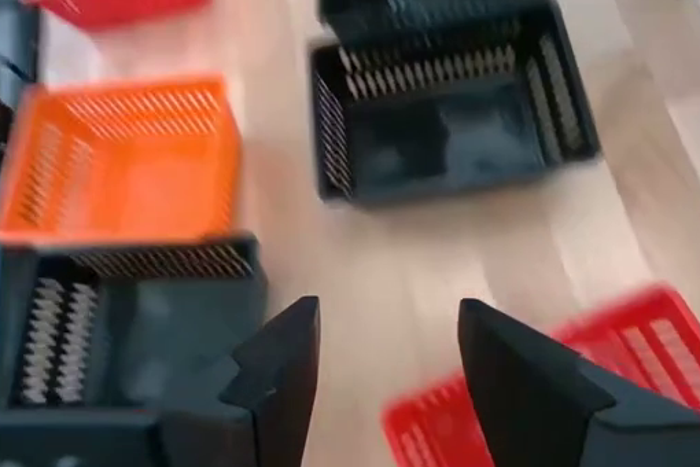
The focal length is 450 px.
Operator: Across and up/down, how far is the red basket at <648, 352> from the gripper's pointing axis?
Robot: 164 millimetres to the right, then 97 millimetres down
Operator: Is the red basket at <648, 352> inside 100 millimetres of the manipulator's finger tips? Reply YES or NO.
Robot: NO
